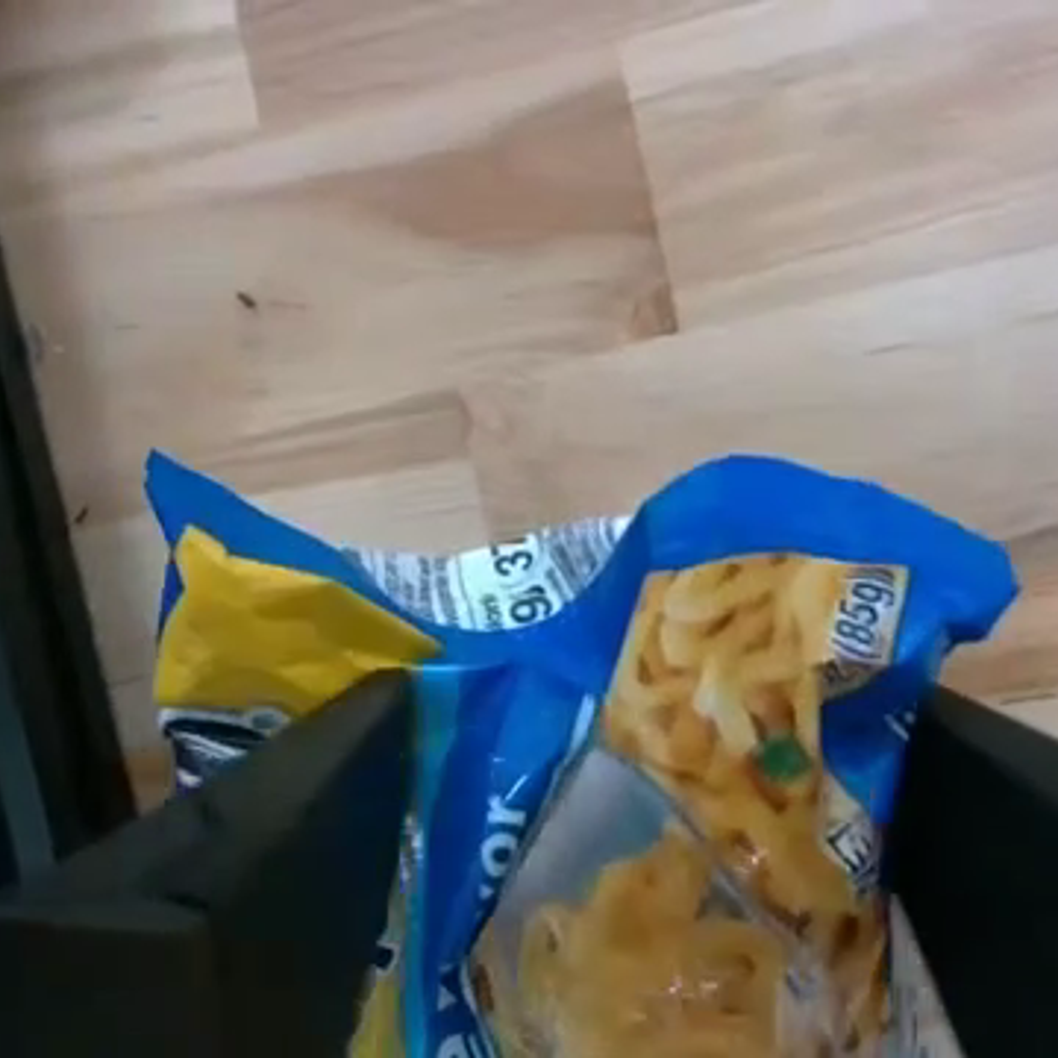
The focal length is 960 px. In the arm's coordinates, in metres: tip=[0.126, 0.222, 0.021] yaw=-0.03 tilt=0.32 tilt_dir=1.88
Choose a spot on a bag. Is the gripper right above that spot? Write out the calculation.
Bag: pixel (483, 709)
Spot straight below the gripper: (637, 705)
Offset right in the picture: about -0.014 m
Offset up in the picture: about 0.004 m
Picture right, in the arm's axes = (cos(yaw), sin(yaw)) = (cos(-0.03), sin(-0.03)) = (1.000, -0.030)
Picture up, in the arm's axes = (-sin(yaw), cos(yaw)) = (0.030, 1.000)
Move = offset right * picture right + offset up * picture up = -0.014 * (1.000, -0.030) + 0.004 * (0.030, 1.000) = (-0.014, 0.004) m
Goal = tip + move = (0.126, 0.222) + (-0.014, 0.004) = (0.112, 0.226) m
Length of the move = sqrt((-0.014)^2 + 0.004^2) = 0.015 m
Lined up (within 0.02 m)? 0.015 < 0.02, so yes
